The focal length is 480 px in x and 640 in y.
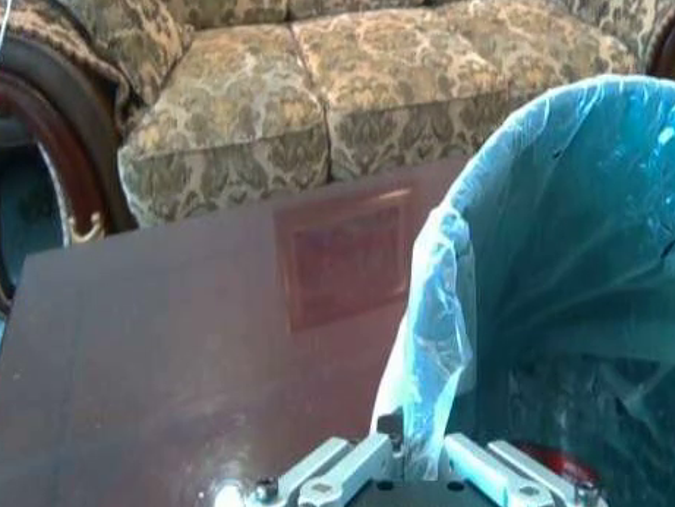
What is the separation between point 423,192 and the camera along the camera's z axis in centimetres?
91.5

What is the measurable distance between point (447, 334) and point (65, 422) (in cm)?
58.4

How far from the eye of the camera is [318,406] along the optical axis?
59.8cm

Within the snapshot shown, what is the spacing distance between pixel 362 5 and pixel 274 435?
1403 mm

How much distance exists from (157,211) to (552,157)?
114.5 centimetres

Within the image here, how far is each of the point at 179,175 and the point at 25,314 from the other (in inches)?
20.59

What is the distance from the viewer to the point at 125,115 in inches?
49.19

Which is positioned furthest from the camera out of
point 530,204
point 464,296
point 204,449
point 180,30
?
point 180,30

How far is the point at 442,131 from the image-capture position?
133.4cm

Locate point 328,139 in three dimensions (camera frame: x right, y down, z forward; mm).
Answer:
(-20, -229, 1292)

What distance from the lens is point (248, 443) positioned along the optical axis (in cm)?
57.2

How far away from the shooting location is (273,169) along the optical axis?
1272mm

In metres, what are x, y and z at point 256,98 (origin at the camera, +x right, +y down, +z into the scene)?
(-0.204, -0.301, 1.268)

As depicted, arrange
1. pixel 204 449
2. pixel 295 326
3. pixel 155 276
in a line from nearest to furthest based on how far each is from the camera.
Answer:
pixel 204 449
pixel 295 326
pixel 155 276

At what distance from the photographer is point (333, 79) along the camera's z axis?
1356 mm

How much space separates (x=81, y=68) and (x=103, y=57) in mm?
77

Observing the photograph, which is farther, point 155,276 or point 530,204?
point 155,276

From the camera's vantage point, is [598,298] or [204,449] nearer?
[598,298]

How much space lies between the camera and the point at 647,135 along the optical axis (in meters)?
0.237

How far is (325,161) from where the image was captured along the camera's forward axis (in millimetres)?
1306

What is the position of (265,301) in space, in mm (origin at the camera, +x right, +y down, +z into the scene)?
(-107, 54, 737)

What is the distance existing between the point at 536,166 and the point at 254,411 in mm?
449

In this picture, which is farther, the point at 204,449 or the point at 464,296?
the point at 204,449
